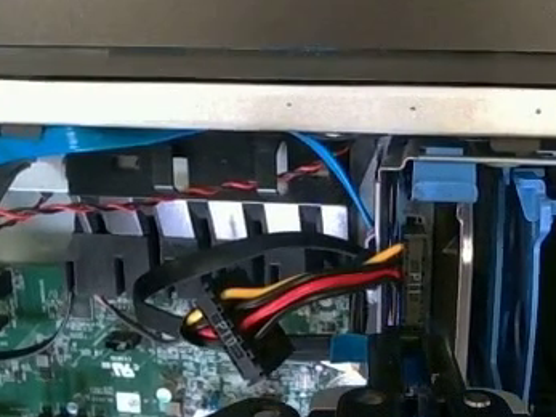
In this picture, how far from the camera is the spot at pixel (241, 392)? In camera coordinates, the spot at pixel (241, 392) has a depth of 34.6 cm.
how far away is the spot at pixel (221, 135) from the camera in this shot The spot at pixel (221, 135) sits 22.1 cm from the camera.
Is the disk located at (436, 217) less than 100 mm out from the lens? No.
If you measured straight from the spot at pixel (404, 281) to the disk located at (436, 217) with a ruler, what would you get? Taking depth into account, the spot at pixel (404, 281) and the disk located at (436, 217) are 1.9 cm apart.
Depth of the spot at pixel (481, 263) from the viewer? Measured from the camera, the spot at pixel (481, 263) is 20.1 cm away.
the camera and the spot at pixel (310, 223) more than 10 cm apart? Yes.
